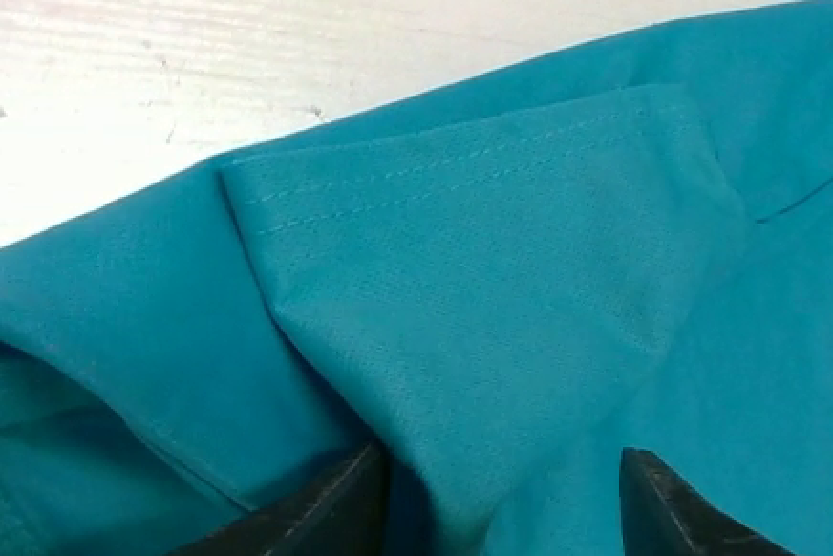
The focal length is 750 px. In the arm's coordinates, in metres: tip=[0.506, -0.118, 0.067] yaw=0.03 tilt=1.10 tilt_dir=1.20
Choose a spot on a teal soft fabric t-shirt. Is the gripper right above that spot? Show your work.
Teal soft fabric t-shirt: at (448, 297)
Where the gripper would land: (460, 464)
Gap right in the picture ≈ 0.003 m
Gap up in the picture ≈ 0.038 m
Picture right, in the arm's axes = (cos(yaw), sin(yaw)) = (cos(0.03), sin(0.03)) = (1.000, 0.030)
Picture up, in the arm's axes = (-sin(yaw), cos(yaw)) = (-0.030, 1.000)
Move = gap right × picture right + gap up × picture up = 0.003 × (1.000, 0.030) + 0.038 × (-0.030, 1.000) = (0.002, 0.038) m
Goal = tip + move = (0.506, -0.118) + (0.002, 0.038) = (0.508, -0.080) m
Length of the move = √(0.002² + 0.038²) = 0.038 m
Lined up (within 0.02 m)? 0.038 ≥ 0.02, so no
